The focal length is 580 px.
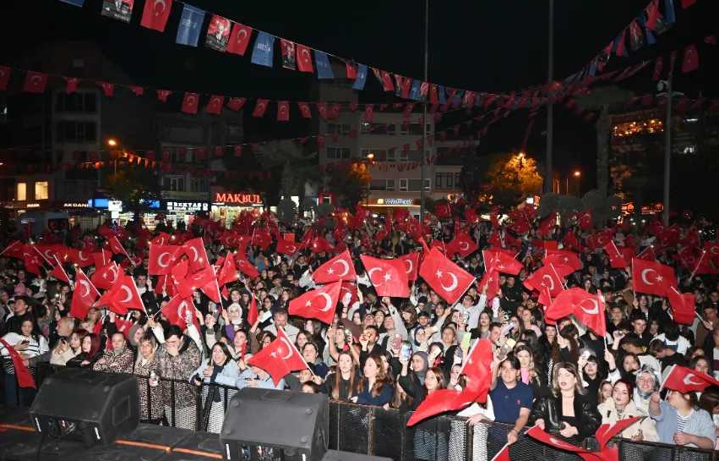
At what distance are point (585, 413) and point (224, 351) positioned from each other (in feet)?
13.6

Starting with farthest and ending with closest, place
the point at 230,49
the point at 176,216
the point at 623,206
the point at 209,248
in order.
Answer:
the point at 623,206 > the point at 176,216 > the point at 209,248 > the point at 230,49

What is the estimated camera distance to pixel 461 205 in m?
41.7

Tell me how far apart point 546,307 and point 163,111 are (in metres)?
56.1

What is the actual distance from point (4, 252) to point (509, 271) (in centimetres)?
1186

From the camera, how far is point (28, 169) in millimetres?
45790

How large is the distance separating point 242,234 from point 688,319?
14.2m

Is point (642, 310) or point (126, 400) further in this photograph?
point (642, 310)

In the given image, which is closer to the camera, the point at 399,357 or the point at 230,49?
the point at 399,357

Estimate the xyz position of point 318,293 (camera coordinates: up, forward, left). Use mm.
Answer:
(-950, 8668, 608)

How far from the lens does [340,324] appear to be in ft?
32.2

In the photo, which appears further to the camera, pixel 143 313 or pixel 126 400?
pixel 143 313

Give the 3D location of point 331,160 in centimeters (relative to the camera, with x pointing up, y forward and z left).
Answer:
(771, 6339, 306)

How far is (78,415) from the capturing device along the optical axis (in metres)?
4.23

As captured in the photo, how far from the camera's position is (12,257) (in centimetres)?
1727

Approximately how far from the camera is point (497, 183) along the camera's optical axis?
5599cm

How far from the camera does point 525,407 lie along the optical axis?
590 cm

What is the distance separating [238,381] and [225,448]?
2.94m

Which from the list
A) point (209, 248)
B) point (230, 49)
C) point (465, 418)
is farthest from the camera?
point (209, 248)

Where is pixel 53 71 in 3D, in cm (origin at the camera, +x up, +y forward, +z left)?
(1402, 5068, 2699)

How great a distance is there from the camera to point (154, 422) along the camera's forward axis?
6823mm

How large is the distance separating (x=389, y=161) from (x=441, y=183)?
727 centimetres

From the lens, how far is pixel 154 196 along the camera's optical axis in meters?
52.1
